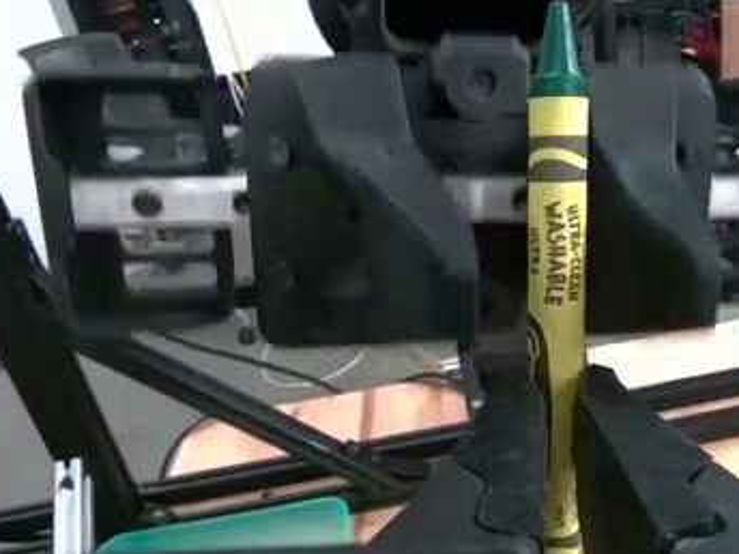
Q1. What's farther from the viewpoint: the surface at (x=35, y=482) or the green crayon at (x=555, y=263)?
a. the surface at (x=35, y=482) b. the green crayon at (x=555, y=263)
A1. a. the surface at (x=35, y=482)

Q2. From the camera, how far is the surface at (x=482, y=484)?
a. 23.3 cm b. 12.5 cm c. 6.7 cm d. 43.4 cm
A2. c. 6.7 cm

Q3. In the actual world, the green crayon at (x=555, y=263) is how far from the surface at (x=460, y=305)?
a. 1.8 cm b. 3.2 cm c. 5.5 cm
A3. a. 1.8 cm

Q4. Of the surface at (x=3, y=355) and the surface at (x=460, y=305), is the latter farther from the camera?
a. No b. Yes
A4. a. No

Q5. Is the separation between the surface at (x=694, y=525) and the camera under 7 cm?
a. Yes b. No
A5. a. Yes

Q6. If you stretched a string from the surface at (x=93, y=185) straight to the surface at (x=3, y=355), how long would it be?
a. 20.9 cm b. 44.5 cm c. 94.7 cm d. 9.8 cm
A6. b. 44.5 cm

